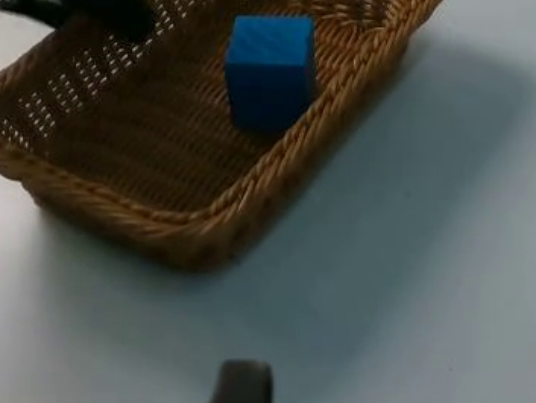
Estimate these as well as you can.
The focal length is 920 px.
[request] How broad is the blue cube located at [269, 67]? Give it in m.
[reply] 0.055 m
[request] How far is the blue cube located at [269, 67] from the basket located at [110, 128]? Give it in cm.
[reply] 12.0 cm
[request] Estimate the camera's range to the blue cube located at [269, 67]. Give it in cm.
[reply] 55.9 cm
